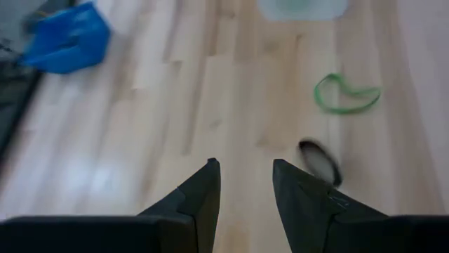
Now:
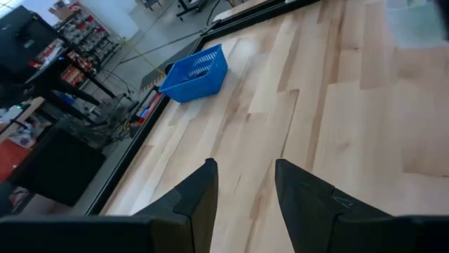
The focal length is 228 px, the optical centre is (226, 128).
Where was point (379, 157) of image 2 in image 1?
[242, 132]
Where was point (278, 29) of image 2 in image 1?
out of view
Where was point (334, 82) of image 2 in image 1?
[213, 54]
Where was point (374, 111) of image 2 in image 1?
[242, 86]
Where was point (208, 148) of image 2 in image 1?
[96, 130]
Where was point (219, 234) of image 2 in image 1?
hidden
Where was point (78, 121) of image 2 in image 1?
out of view
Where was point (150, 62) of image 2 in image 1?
out of view
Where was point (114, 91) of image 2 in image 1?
out of view
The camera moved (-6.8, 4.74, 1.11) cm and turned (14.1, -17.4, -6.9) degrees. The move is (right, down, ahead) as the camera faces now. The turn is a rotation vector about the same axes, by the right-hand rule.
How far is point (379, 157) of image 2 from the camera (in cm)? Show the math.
Match in image 1: (242, 132)
Lens distortion: small
Corrected for the turn = (242, 132) rotated by (-14.1, 17.4, 6.9) degrees = (313, 199)
Disparity in x = 313 - 379 = -66 px
Pixels from centre = 313 - 226 = 87 px
Depth = (focal length * move right - pixels from centre * move ahead) / disparity = (228 * (-6.8) - 87 * 1.11) / (-66) = (-1550.4 - 96.57) / (-66) = -1646.97 / (-66) = 25.0 cm
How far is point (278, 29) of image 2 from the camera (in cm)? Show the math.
Match in image 1: out of view, so can't triangulate
Depth by eye ~ 53.0 cm
